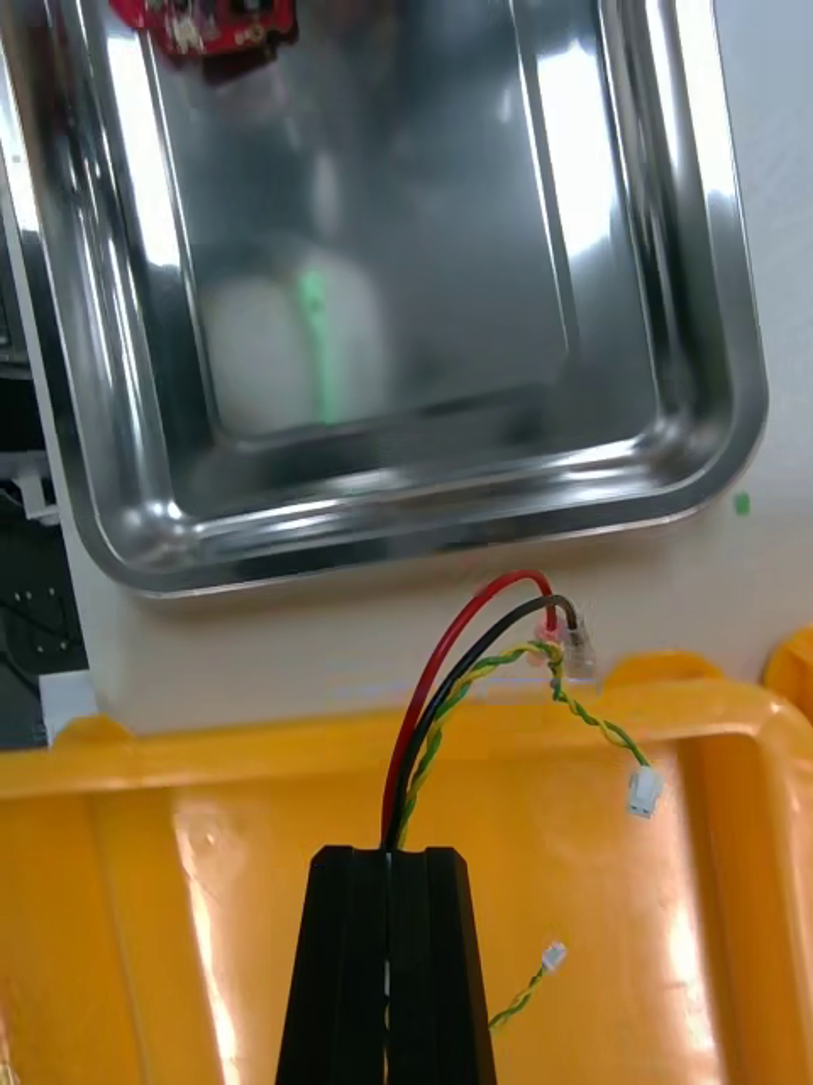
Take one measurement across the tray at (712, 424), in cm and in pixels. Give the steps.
Real size ≈ 25.2 cm
Edge pixels: (52, 305), (741, 205)
Size in pixels = √((741 − 52)² + (305 − 205)²) = 696 px
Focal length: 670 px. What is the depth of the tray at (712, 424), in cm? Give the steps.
Distance = focal length × real size ÷ size in pixels = 670 × 25.2 ÷ 696 = 24.3 cm
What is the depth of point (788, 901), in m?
0.19
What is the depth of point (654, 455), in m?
0.25
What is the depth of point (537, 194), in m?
0.25
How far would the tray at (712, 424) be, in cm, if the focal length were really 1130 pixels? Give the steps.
Distance = focal length × real size ÷ size in pixels = 1130 × 25.2 ÷ 696 = 40.9 cm
